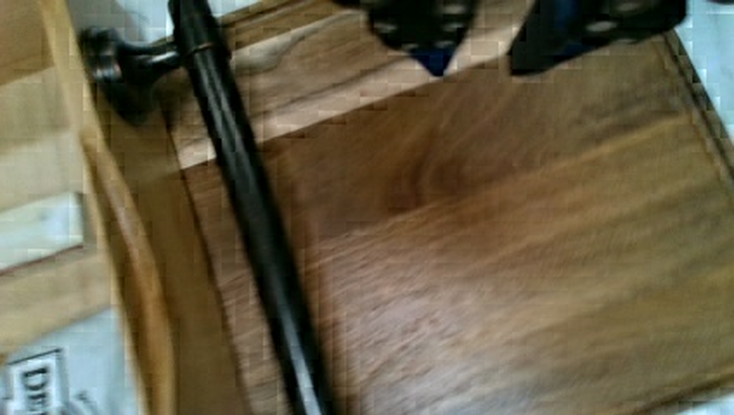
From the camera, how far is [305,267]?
0.315 meters

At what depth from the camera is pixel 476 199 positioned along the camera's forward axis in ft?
1.034

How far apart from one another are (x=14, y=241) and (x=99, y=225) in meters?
0.093

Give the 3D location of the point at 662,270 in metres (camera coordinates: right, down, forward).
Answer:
(0.160, 0.039, 0.300)

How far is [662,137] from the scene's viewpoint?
31.4 cm

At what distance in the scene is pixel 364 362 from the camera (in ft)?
0.992

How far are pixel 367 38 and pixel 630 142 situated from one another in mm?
171

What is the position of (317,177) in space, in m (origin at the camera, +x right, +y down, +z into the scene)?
(-0.035, -0.015, 0.325)

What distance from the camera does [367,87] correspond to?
1.095ft

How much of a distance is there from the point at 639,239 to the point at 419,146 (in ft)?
0.446

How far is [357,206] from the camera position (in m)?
0.320

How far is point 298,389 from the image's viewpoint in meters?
0.235

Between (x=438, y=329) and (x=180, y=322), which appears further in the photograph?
(x=438, y=329)

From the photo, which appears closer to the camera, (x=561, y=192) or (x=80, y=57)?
(x=80, y=57)

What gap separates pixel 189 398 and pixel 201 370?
0.023m

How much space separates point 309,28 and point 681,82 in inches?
9.05

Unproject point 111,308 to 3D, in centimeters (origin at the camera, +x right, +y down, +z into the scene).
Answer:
(-14.3, 5.8, 29.0)

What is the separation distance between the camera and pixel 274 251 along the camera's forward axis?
9.79 inches

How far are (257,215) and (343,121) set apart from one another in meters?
0.103

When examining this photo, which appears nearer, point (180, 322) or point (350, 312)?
point (180, 322)

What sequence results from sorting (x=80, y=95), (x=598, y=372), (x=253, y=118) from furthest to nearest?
1. (x=253, y=118)
2. (x=598, y=372)
3. (x=80, y=95)

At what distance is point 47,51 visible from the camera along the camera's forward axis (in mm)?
320

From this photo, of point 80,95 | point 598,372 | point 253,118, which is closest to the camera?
point 80,95
